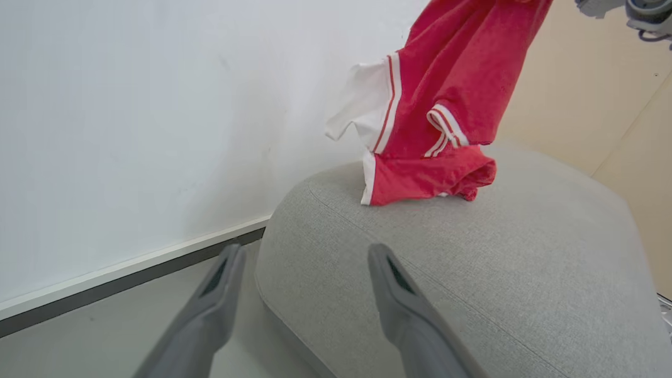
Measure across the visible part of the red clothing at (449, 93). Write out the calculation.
Actual size ≈ 17.1 cm
Opposite edges: (366, 65), (504, 112)
Size in the image = √((504 - 366)² + (112 - 65)²) = 146 px
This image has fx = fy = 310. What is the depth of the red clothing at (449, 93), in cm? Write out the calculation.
Depth = focal length · actual size / size in the image = 310 · 17.1 / 146 = 36.3 cm
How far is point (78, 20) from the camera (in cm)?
35.0
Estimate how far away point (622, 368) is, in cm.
29.8
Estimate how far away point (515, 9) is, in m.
0.30
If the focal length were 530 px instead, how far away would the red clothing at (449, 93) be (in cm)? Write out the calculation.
Depth = focal length · actual size / size in the image = 530 · 17.1 / 146 = 62.1 cm
